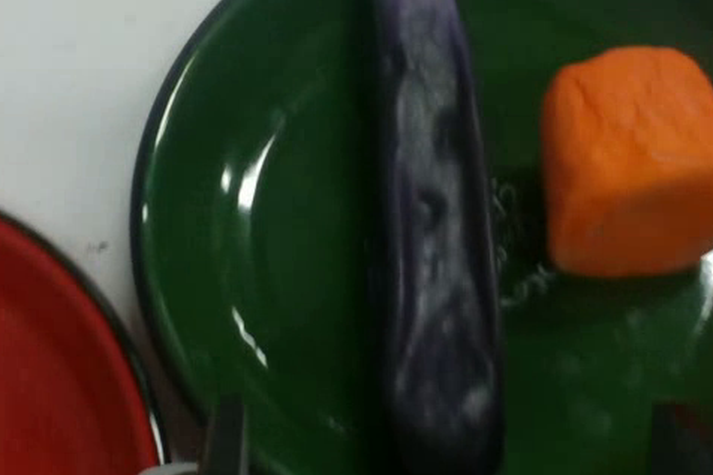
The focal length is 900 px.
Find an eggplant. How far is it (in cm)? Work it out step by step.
Location: (432, 222)
Edges: (381, 202), (489, 195)
Apparent span = √((489 - 381)² + (202 - 195)²) = 108 px
Real span ≈ 3.1 cm
Distance from the camera = focal length × real span / apparent span = 900 × 3.1 / 108 = 25.8 cm
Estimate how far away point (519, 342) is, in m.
0.286
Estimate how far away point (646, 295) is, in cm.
28.5
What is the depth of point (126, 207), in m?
0.326
